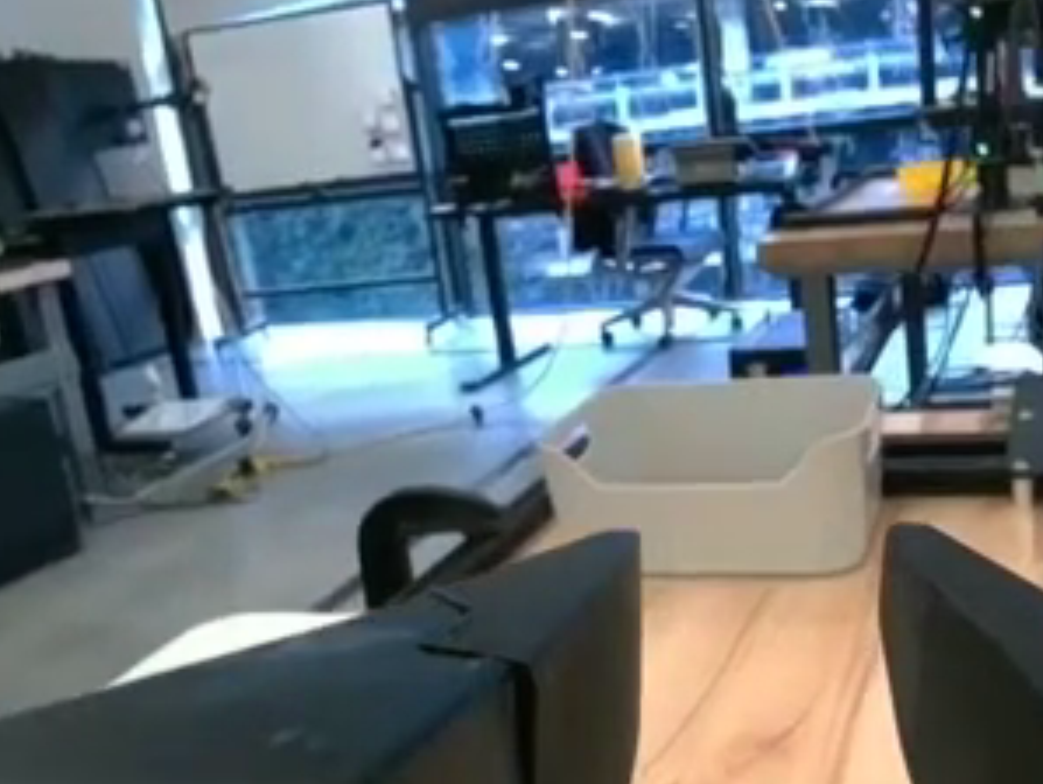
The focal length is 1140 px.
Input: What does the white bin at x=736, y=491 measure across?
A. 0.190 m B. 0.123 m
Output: A.
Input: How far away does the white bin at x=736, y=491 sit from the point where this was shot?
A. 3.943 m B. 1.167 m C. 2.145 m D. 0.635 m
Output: D.
